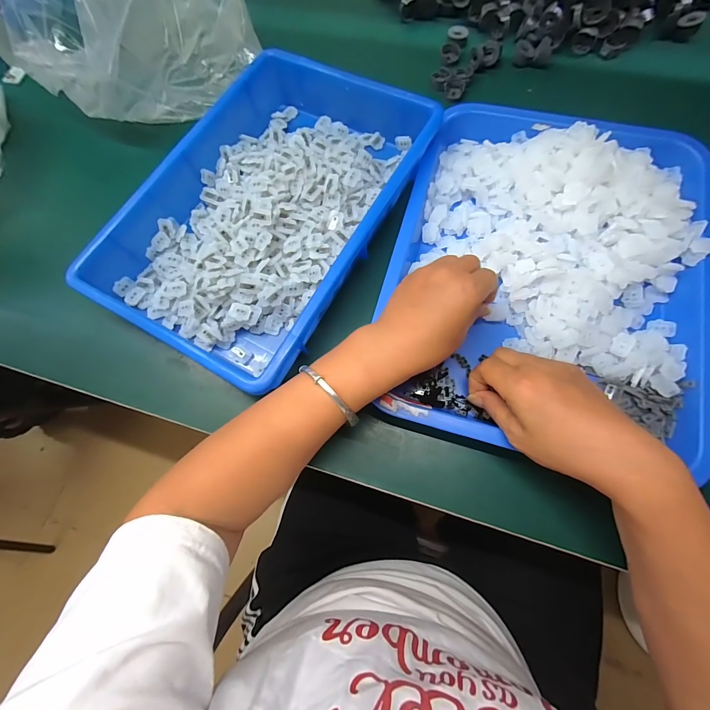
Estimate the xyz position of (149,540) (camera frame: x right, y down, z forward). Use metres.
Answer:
(-0.138, 0.124, 0.226)

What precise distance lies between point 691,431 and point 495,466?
0.534ft

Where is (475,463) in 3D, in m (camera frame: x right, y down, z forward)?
(0.112, 0.100, 0.313)

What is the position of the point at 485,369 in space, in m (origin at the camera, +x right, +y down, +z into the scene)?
(0.111, 0.012, 0.287)

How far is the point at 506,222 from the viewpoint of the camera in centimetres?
36.5

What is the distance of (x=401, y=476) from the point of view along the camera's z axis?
12.43 inches

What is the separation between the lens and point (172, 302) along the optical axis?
1.203 ft

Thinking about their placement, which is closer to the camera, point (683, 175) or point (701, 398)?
point (701, 398)

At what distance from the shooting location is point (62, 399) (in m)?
1.12

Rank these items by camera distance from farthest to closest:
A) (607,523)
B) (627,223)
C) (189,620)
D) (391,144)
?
(391,144) > (627,223) > (607,523) > (189,620)

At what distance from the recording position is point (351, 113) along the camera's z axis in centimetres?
44.0

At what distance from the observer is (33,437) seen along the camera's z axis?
114.0cm

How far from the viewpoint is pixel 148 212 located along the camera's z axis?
380mm

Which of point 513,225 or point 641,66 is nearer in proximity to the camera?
point 513,225

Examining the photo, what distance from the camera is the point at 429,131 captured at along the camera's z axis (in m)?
0.38

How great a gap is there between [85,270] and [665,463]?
516mm

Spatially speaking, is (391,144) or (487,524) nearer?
(487,524)

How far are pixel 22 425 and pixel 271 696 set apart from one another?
128.0cm

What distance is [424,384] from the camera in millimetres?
339

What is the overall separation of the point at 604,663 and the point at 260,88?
2.942ft

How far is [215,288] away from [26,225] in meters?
0.35

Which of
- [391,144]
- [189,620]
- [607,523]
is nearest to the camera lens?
[189,620]

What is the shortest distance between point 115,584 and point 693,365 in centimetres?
47.8
